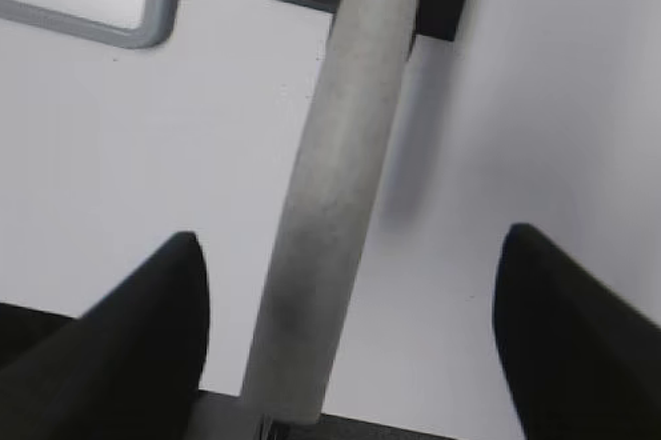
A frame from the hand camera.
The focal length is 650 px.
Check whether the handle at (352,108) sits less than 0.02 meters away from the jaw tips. No
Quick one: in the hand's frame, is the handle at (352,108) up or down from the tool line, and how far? 0.027 meters up
